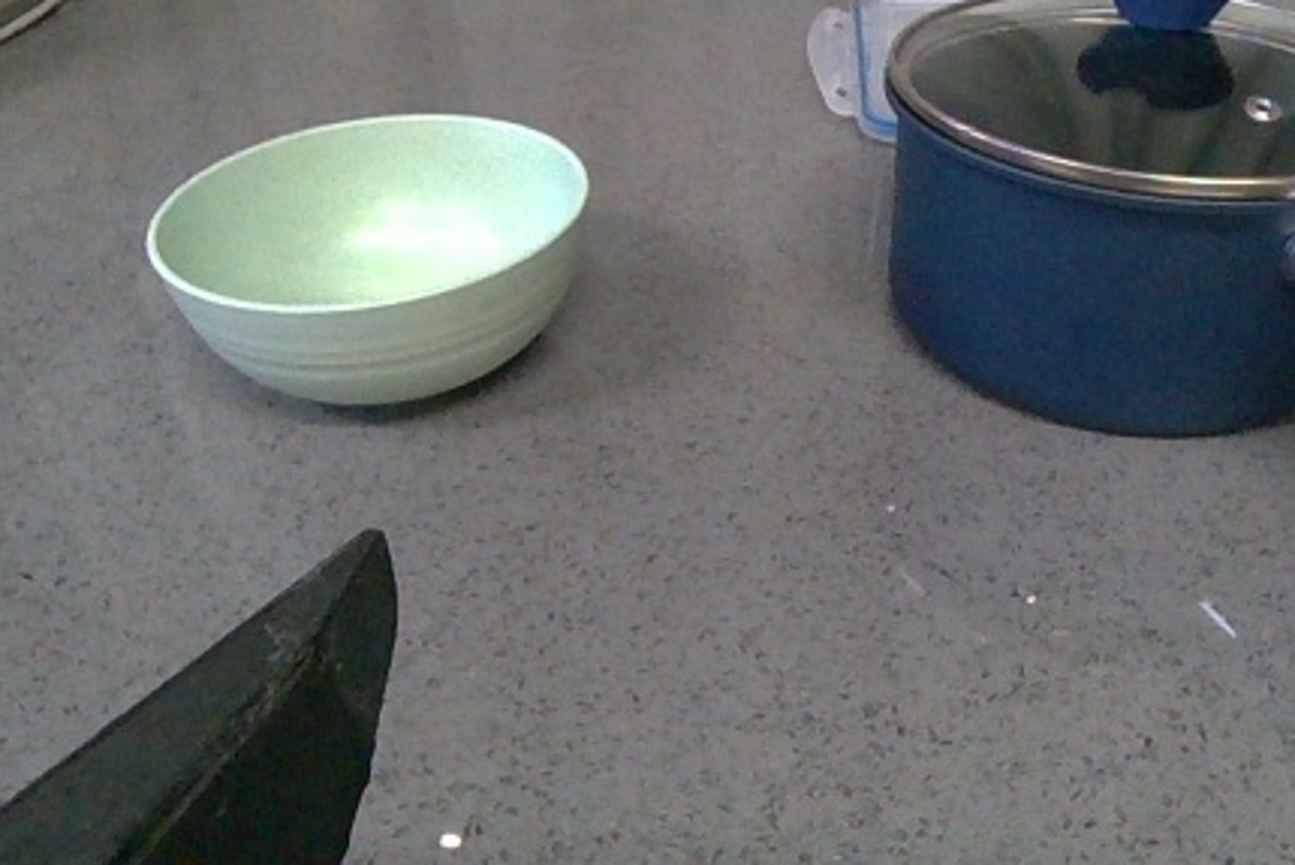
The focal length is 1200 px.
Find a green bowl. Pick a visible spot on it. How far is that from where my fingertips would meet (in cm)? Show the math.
Where the fingertips would meet: pixel (860, 564), depth ≈ 10.0 cm
Green bowl: pixel (365, 263), depth ≈ 42.2 cm
Ahead = object depth − fingertip depth = 42.2 − 10.0 = 32.2 cm
Right of the fingertips ≈ -14.9 cm
Down from the fingertips ≈ -3.4 cm
Straight-line distance = √(ahead² + right² + down²) = √(32.2² + (-14.9)² + (-3.4)²) = 35.6 cm
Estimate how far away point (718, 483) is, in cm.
34.1
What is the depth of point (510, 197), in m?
0.42
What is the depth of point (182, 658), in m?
0.29
